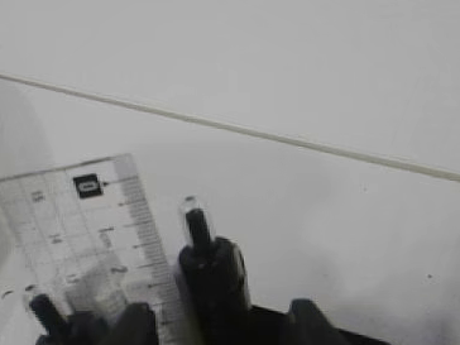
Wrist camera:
Query: Tell me the along-axis distance from the gripper's tips to the ruler at (81, 223). Measure in metres. Return JSON.
Result: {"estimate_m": 0.010}
Query: how much left or right till im lined up with the ruler at (81, 223)
Measure in metres. Return JSON. Use signs: + is right.
Result: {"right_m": -0.026}
Query: Vertical offset of the ruler at (81, 223) w.r.t. gripper axis, end-effector frame. Measure in metres. Return JSON. Positive means down.
Result: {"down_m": -0.017}
